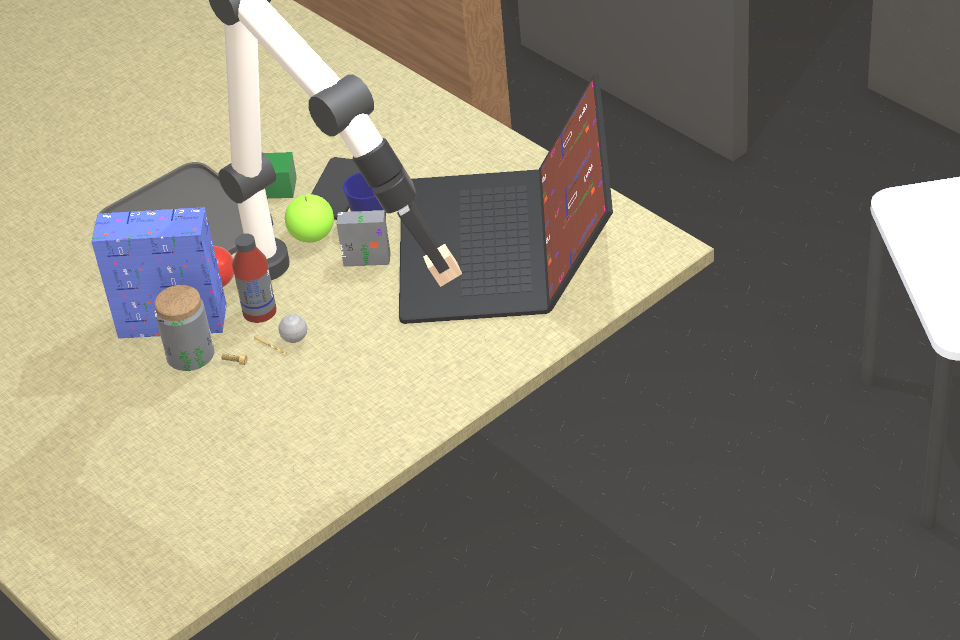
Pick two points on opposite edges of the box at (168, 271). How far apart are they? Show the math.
Actual span: about 17.8 cm
Edge pixels: (101, 276), (218, 269)
Span in the image = sqrt((218 - 101)^2 + (276 - 269)^2) = 117 px
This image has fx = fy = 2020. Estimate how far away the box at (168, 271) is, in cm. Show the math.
Distance from the camera = focal length * actual span / span in the image = 2020 * 17.8 / 117 = 307.3 cm
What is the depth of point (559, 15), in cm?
467.6
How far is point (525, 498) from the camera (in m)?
3.786
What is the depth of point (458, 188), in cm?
337.1
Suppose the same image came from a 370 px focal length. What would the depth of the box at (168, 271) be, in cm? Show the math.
Distance from the camera = focal length * actual span / span in the image = 370 * 17.8 / 117 = 56.3 cm
